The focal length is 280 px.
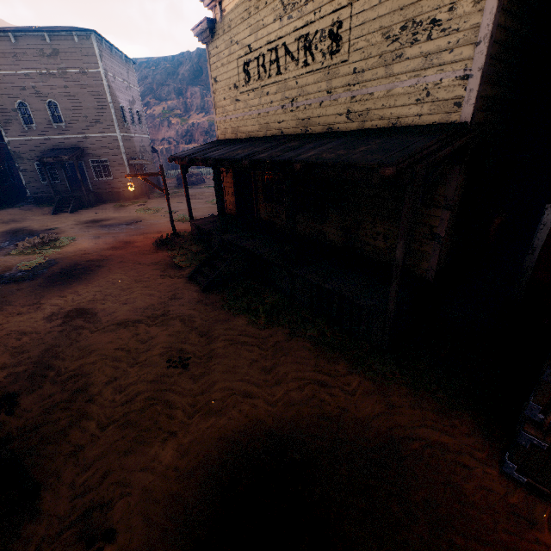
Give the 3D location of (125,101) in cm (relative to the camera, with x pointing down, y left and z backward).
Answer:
(-1451, 1250, -2292)

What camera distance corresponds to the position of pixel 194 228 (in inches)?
495

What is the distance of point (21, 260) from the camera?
38.4ft

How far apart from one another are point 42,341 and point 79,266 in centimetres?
509

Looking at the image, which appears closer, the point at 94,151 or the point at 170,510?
the point at 170,510

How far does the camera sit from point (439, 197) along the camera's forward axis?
5.76 meters

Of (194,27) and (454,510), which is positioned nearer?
(454,510)

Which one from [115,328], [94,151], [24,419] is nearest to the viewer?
[24,419]

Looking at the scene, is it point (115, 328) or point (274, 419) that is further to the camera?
point (115, 328)

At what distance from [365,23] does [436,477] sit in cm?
840

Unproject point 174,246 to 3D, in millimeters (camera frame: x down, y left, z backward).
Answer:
(-1279, 4487, -12219)

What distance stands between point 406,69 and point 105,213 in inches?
778

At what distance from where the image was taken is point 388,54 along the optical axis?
18.8 ft

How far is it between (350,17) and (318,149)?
314 cm

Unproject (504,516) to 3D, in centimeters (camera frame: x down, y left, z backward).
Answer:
(285, -271, -326)

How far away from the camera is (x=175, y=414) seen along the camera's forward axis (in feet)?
15.3

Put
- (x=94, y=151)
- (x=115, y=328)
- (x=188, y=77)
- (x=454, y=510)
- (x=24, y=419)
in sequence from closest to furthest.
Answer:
(x=454, y=510) < (x=24, y=419) < (x=115, y=328) < (x=94, y=151) < (x=188, y=77)

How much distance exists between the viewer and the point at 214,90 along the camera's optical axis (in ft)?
37.1

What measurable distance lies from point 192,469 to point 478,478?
3851 millimetres

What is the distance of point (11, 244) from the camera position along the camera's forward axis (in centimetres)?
1354

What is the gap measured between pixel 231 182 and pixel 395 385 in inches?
415

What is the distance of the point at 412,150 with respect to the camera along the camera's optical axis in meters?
4.29

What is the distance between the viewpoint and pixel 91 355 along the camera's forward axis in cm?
612
